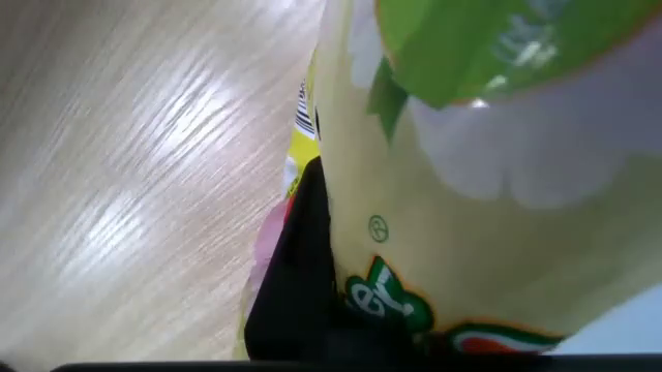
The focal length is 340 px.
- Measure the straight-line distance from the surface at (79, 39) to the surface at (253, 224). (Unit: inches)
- 5.2 inches.
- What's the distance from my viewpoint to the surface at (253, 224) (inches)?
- 7.6 inches.
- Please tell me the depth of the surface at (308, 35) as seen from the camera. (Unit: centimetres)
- 15.3 centimetres.
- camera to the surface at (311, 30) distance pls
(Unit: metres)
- 0.152 metres.
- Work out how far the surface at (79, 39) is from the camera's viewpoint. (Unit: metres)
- 0.171 metres.
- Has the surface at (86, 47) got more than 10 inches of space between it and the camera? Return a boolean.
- False
